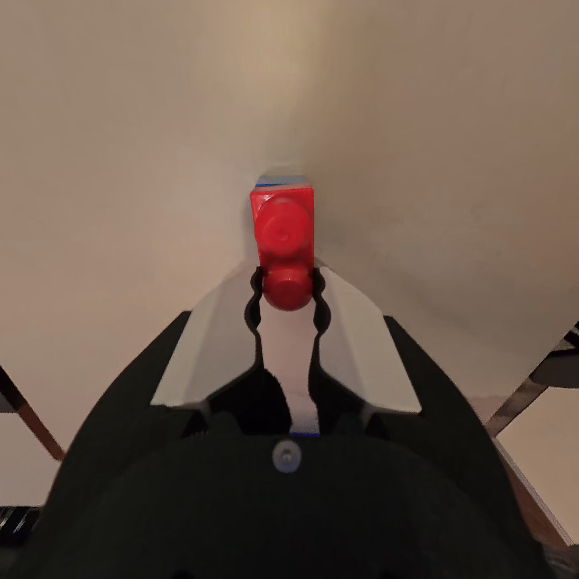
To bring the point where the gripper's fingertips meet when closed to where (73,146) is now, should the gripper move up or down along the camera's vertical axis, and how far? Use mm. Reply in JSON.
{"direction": "up", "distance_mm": 79}

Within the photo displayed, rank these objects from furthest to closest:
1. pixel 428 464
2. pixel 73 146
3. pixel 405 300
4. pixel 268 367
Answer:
pixel 268 367 → pixel 405 300 → pixel 73 146 → pixel 428 464

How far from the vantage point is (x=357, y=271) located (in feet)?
0.681

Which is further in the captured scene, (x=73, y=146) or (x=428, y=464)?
(x=73, y=146)

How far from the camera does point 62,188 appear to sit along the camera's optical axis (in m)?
0.163

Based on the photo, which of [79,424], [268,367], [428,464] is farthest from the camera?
[79,424]

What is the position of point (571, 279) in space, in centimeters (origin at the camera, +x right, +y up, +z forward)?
(25.7, 0.9, 22.1)

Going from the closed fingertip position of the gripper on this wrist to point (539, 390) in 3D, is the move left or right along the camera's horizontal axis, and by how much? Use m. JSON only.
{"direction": "right", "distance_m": 1.654}

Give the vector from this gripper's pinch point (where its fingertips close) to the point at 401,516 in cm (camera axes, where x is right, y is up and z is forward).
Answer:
(2.0, -4.9, -10.1)

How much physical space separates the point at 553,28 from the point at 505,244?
13.0cm

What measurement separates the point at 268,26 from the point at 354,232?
0.129 meters

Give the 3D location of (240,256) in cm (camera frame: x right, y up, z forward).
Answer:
(-4.0, 2.6, 19.6)

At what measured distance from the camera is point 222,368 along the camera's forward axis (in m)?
0.072

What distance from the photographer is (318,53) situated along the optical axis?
0.135 metres

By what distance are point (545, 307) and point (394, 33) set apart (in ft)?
0.885

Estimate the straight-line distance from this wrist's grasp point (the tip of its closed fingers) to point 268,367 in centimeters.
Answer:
15.5

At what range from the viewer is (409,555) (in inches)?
1.51

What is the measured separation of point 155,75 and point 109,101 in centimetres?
3.2

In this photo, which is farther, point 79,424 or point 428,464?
point 79,424

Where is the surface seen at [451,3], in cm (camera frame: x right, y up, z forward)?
(8.5, 14.9, 12.7)

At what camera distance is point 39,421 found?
296 millimetres

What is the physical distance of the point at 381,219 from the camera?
185 millimetres

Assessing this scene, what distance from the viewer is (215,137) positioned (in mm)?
153

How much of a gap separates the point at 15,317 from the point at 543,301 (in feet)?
1.600

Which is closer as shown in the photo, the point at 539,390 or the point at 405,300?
the point at 405,300

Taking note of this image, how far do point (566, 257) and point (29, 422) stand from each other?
59.3 cm

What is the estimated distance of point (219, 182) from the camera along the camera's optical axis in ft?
0.546
